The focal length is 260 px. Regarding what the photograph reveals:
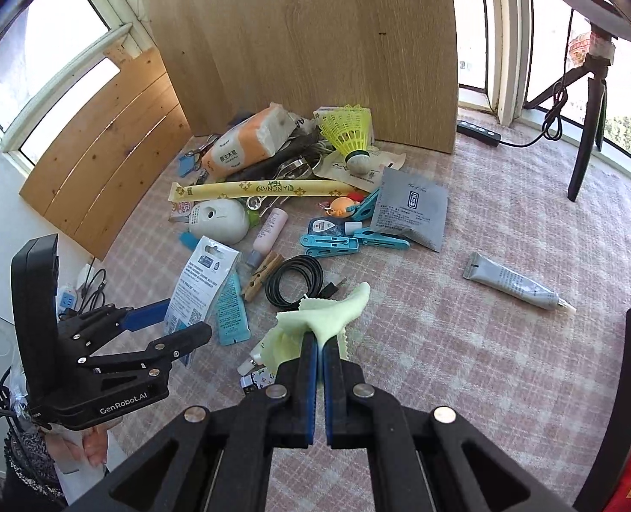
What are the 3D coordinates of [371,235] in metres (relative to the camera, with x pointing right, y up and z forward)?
(0.053, 0.020, 0.244)

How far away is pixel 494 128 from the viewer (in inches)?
11.16

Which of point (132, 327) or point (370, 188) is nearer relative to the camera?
point (132, 327)

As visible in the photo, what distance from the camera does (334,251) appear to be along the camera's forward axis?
0.252 m

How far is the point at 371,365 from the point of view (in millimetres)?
199

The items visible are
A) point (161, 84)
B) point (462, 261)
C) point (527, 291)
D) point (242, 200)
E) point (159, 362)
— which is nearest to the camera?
point (159, 362)

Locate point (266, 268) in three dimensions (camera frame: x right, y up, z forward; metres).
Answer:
(-0.050, -0.012, 0.264)

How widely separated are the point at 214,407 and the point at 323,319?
7.34 inches

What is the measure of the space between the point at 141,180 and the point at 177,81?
22.9 cm

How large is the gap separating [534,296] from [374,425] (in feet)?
0.662

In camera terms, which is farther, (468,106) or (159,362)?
(468,106)

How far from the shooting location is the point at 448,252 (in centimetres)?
22.5

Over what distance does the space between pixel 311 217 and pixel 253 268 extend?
0.276 feet

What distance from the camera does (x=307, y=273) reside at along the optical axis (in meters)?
0.257

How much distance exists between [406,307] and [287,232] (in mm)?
153

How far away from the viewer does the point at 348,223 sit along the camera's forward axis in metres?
0.259

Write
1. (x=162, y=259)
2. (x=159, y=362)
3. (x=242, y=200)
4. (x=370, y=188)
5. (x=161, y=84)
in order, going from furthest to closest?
(x=161, y=84) > (x=162, y=259) > (x=242, y=200) > (x=370, y=188) > (x=159, y=362)

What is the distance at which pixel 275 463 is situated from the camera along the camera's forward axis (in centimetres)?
17.5

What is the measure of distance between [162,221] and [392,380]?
41.7 centimetres

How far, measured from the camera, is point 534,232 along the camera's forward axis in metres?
0.201

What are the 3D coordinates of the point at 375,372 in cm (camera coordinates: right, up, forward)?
(4.9, -9.4, 19.5)

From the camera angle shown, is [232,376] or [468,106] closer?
[232,376]

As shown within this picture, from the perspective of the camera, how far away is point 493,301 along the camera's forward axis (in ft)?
0.622
